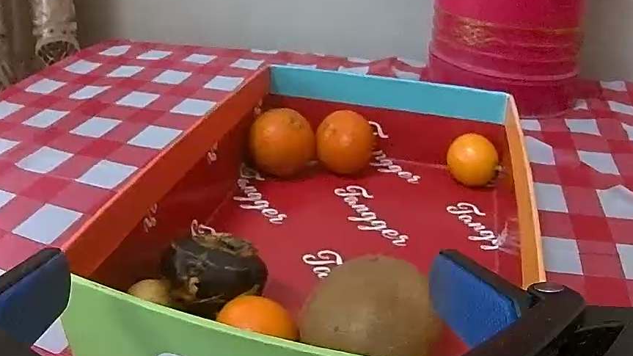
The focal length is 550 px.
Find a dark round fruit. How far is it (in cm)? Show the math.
Pixel: (208, 271)
Edges: (170, 285), (261, 259)
Size in the image = sqrt((261 - 170)^2 + (285 - 259)^2) = 95 px
Actual size ≈ 3.8 cm
Distance = focal length * actual size / size in the image = 550 * 3.8 / 95 = 22.0 cm
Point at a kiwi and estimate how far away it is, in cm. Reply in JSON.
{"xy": [371, 307], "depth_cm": 18.1}
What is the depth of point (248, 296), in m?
0.201
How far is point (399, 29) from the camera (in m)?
0.587
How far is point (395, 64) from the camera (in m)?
0.541
